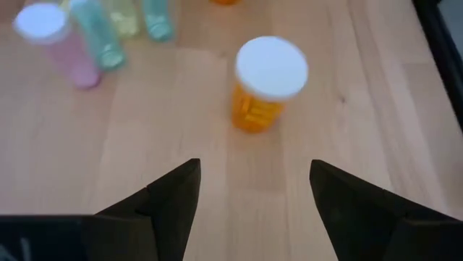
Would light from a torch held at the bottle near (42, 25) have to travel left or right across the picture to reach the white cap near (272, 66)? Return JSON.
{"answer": "right"}
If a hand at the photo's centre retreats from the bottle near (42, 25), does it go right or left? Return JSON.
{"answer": "right"}
